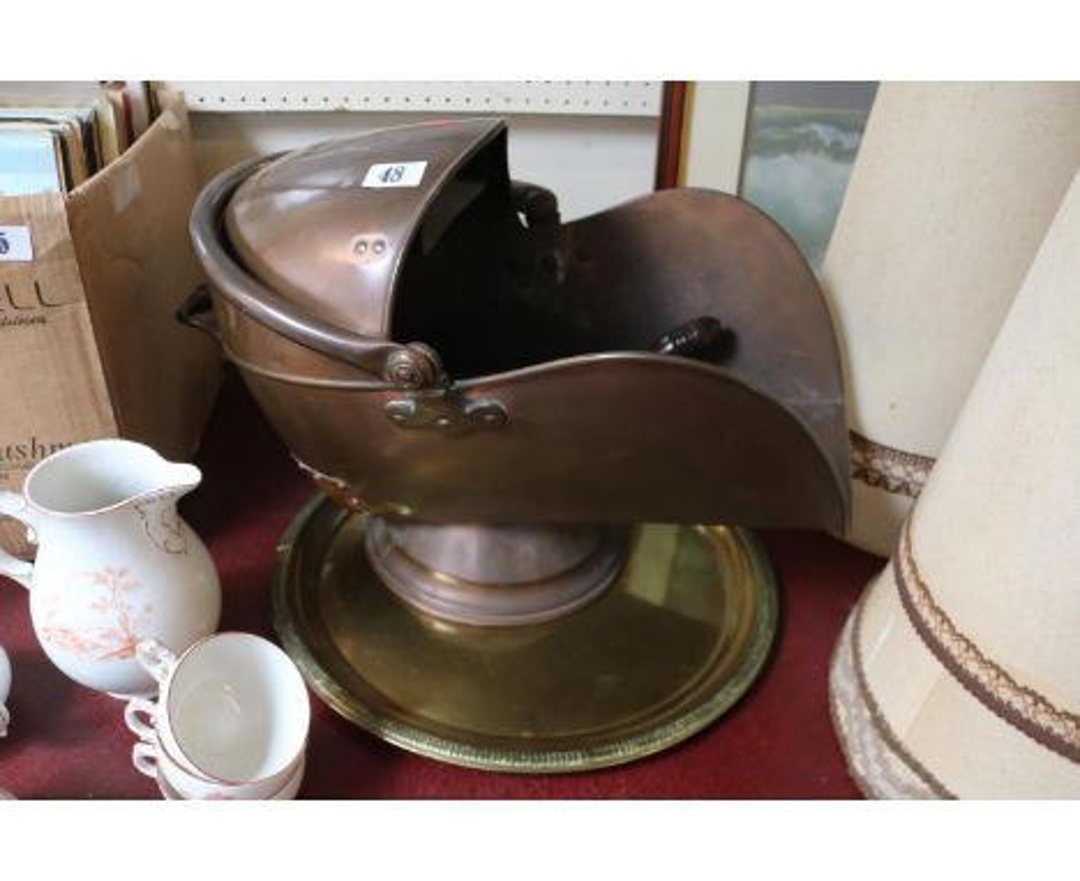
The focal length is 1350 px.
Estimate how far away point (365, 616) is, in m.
0.892
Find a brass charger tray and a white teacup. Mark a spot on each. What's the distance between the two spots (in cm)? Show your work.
Brass charger tray: at (529, 667), depth ≈ 85.9 cm
White teacup: at (225, 709), depth ≈ 78.4 cm
Gap across the image ≈ 17.7 cm
Depth gap = 85.9 - 78.4 = 7.5 cm
Total distance = √(gap across the image² + depth gap²) = √(17.7² + 7.5²) = 19.2 cm
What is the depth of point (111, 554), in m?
0.766
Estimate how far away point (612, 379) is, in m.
0.727
